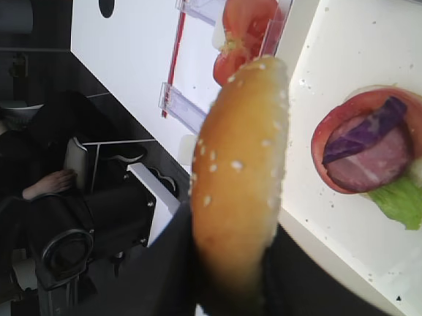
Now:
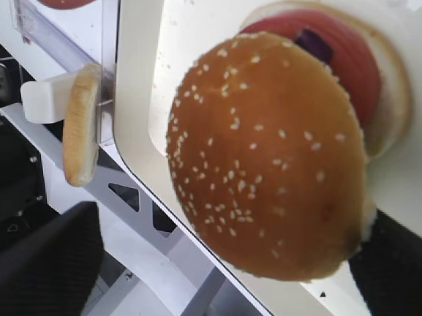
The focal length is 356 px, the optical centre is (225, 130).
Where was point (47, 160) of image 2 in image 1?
[161, 205]
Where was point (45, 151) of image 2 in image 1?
[161, 198]
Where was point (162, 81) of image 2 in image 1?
hidden
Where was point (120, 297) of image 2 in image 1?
out of view
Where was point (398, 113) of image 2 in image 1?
out of view
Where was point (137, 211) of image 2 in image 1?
hidden
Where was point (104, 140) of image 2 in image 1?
hidden
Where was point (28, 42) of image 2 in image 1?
[165, 116]
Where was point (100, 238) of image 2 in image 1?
on the gripper
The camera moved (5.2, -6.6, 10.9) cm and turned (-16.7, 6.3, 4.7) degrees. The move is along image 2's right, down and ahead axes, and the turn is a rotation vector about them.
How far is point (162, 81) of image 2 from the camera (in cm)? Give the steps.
Same point in image 1: hidden, so can't triangulate
Depth: about 24.1 cm
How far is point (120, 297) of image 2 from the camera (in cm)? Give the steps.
Same point in image 1: out of view, so can't triangulate
Depth: about 62.0 cm
